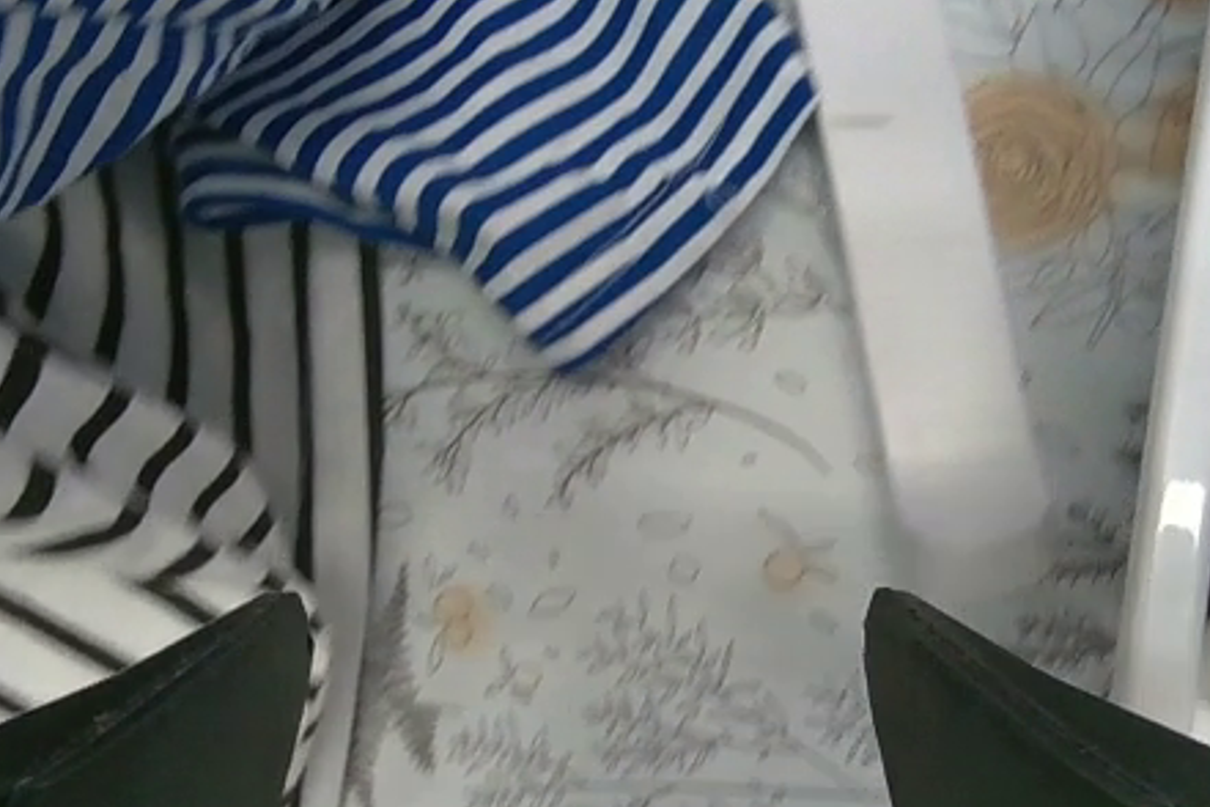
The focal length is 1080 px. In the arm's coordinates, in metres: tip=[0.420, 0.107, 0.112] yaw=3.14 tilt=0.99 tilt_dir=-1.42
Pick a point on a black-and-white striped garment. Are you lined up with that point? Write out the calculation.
Black-and-white striped garment: at (23, 448)
Spot straight below the gripper: (689, 609)
Error right in the picture ≈ -0.086 m
Error up in the picture ≈ 0.026 m
Picture right, in the arm's axes = (cos(yaw), sin(yaw)) = (cos(3.14), sin(3.14)) = (-1.000, 0.002)
Picture up, in the arm's axes = (-sin(yaw), cos(yaw)) = (-0.002, -1.000)
Move = error right × picture right + error up × picture up = -0.086 × (-1.000, 0.002) + 0.026 × (-0.002, -1.000) = (0.086, -0.026) m
New position = tip + move = (0.420, 0.107) + (0.086, -0.026) = (0.506, 0.081) m
Length of the move = √(0.086² + (-0.026)²) = 0.090 m
Lined up (within 0.02 m)? 0.090 ≥ 0.02, so no
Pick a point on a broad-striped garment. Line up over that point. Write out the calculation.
Broad-striped garment: at (412, 28)
Spot straight below the gripper: (689, 609)
Error right in the picture ≈ -0.058 m
Error up in the picture ≈ 0.131 m
Picture right, in the arm's axes = (cos(yaw), sin(yaw)) = (cos(3.14), sin(3.14)) = (-1.000, 0.002)
Picture up, in the arm's axes = (-sin(yaw), cos(yaw)) = (-0.002, -1.000)
Move = error right × picture right + error up × picture up = -0.058 × (-1.000, 0.002) + 0.131 × (-0.002, -1.000) = (0.058, -0.131) m
New position = tip + move = (0.420, 0.107) + (0.058, -0.131) = (0.478, -0.024) m
Length of the move = √(0.058² + (-0.131)²) = 0.143 m
Lined up to begin with (within 0.02 m)? 0.143 ≥ 0.02, so no
